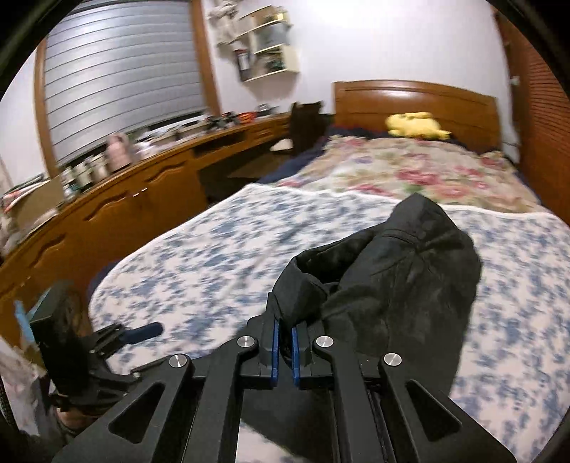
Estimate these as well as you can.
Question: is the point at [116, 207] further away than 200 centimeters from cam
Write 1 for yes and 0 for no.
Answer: 0

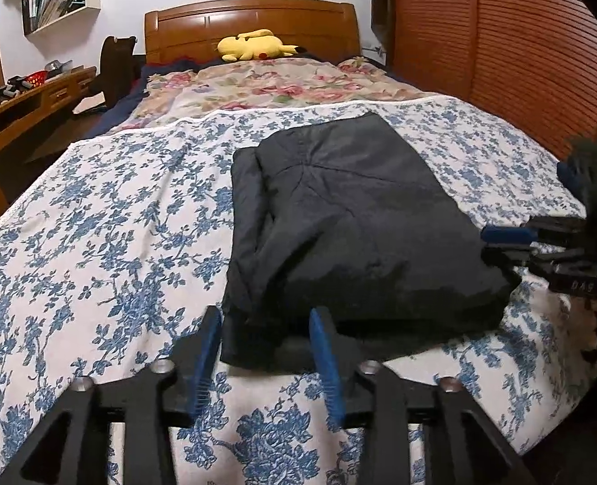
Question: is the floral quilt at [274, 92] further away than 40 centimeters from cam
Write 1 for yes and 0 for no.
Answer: 1

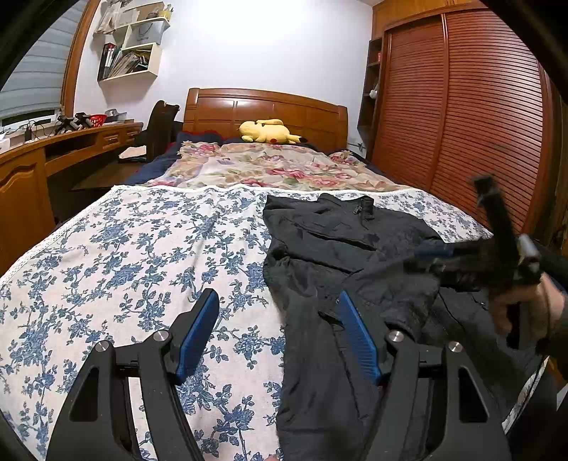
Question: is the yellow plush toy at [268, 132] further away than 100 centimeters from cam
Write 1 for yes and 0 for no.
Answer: 1

